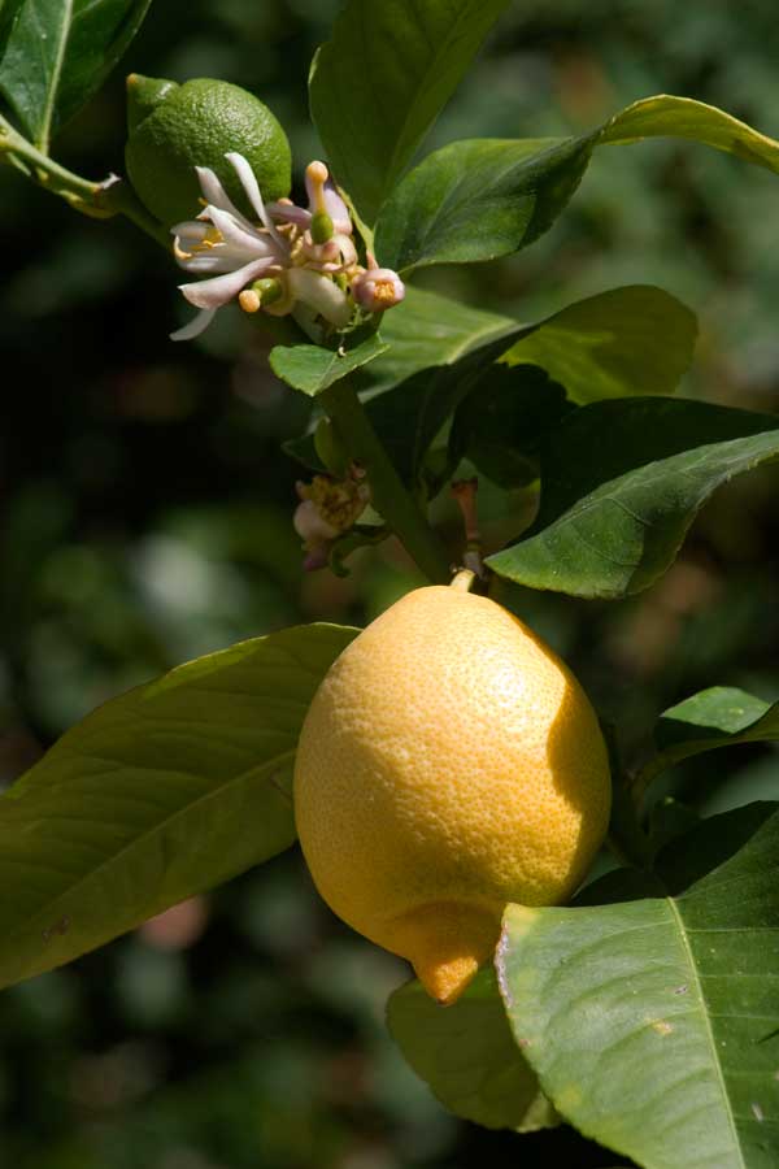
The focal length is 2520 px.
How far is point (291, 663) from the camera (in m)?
0.588
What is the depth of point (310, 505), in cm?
61.4
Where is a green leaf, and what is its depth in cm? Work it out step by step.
Location: (477, 200)
Edge pixels: (375, 242), (588, 156)
Span in the image = √((588 - 375)² + (242 - 156)²) = 230 px
Actual span ≈ 5.4 cm
Distance from the camera = focal length × actual span / span in the image = 2520 × 5.4 / 230 = 59.2 cm
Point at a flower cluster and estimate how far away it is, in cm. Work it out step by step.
Location: (278, 257)
Edge pixels: (172, 229), (403, 289)
Span in the image = √((403 - 172)² + (289 - 229)²) = 239 px
Actual span ≈ 5.5 cm
Distance from the camera = focal length × actual span / span in the image = 2520 × 5.5 / 239 = 58.0 cm
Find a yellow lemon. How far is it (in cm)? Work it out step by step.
Location: (447, 781)
Edge pixels: (431, 991), (462, 590)
Span in the image = √((462 - 431)² + (991 - 590)²) = 402 px
Actual span ≈ 8.5 cm
Distance from the camera = focal length × actual span / span in the image = 2520 × 8.5 / 402 = 53.3 cm
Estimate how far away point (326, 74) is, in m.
0.608
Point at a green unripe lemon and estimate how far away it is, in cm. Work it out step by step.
Location: (199, 143)
Edge pixels: (129, 133), (290, 155)
Span in the image = √((290 - 129)² + (155 - 133)²) = 162 px
Actual span ≈ 3.7 cm
Distance from the camera = focal length × actual span / span in the image = 2520 × 3.7 / 162 = 57.6 cm
